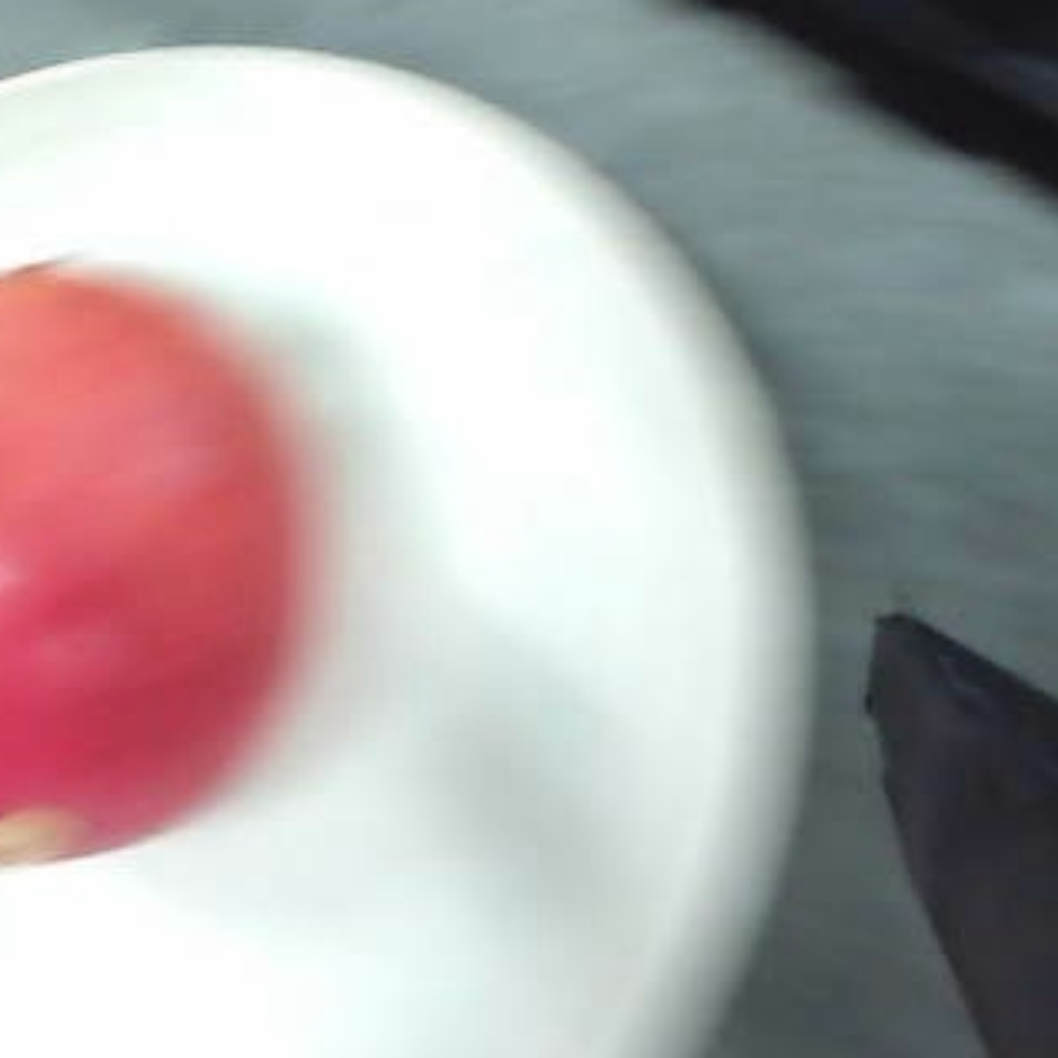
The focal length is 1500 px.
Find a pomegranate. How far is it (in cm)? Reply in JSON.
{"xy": [38, 522], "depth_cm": 18.6}
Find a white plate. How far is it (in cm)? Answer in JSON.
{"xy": [475, 889], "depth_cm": 21.0}
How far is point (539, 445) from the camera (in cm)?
23.2
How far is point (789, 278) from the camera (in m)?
0.250
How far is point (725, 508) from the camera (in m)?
0.210
